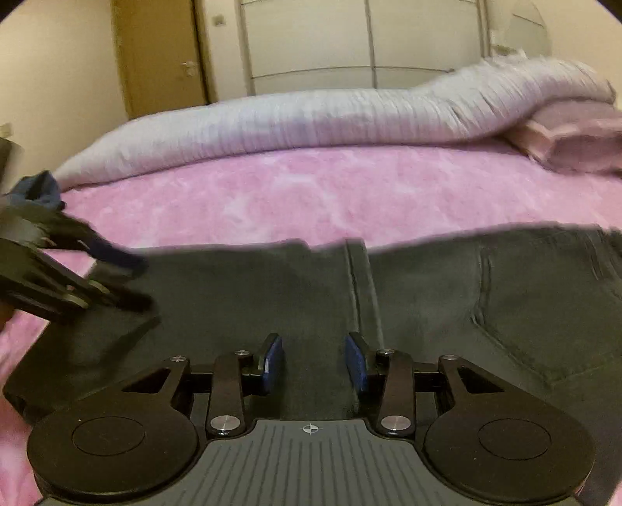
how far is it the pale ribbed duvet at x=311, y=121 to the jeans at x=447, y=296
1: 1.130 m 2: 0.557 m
2
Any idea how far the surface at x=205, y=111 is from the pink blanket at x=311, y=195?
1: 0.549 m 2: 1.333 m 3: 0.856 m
1
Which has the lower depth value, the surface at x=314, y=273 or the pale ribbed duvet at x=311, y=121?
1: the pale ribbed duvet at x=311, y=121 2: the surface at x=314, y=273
2
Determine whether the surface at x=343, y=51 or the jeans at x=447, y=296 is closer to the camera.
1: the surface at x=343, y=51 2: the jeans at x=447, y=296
2
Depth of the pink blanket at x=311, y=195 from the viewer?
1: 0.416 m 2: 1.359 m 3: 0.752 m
1
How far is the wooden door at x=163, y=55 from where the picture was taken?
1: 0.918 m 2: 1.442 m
2
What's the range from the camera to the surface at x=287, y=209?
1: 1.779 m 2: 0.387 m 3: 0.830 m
2
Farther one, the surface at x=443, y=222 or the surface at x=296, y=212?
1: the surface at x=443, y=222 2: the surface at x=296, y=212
2
